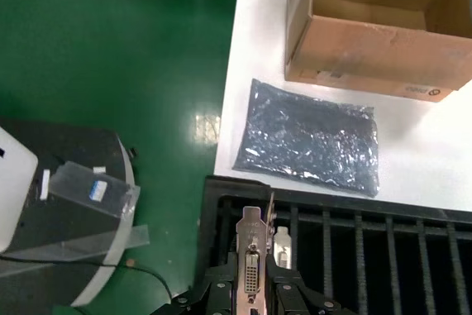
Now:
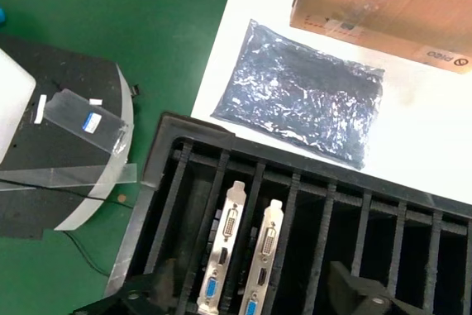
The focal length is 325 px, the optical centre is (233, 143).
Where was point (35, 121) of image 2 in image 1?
[40, 197]
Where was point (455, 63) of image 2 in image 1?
[430, 93]
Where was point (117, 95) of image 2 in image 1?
[120, 160]
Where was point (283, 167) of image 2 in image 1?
[314, 207]
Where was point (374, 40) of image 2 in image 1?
[360, 83]
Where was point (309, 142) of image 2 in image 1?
[325, 179]
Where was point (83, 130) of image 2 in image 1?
[91, 199]
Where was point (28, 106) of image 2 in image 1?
[32, 183]
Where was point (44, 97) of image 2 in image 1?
[47, 172]
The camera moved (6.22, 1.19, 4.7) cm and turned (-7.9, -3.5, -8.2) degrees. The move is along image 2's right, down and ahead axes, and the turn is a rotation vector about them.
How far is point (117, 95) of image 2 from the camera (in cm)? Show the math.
Same point in image 1: (120, 160)
Lens distortion: small
With the camera's turn undone = (120, 160) rotated by (7.9, 3.5, 8.2) degrees = (143, 101)
Parallax in x = 143 - 117 = 26 px
Pixels from centre = 143 - 233 = -90 px
Depth = (focal length × move right - pixels from centre × move ahead) / parallax = (325 × 6.22 - (-90) × 4.7) / 26 = (2021.5 - (-423)) / 26 = 2444.5 / 26 = 94.0 cm
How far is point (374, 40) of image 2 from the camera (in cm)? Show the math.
Same point in image 1: (360, 83)
Lens distortion: small
With the camera's turn undone = (360, 83) rotated by (7.9, 3.5, 8.2) degrees = (399, 55)
Parallax in x = 399 - 374 = 25 px
Pixels from centre = 399 - 233 = 166 px
Depth = (focal length × move right - pixels from centre × move ahead) / parallax = (325 × 6.22 - 166 × 4.7) / 25 = (2021.5 - 780.2) / 25 = 1241.3 / 25 = 49.7 cm
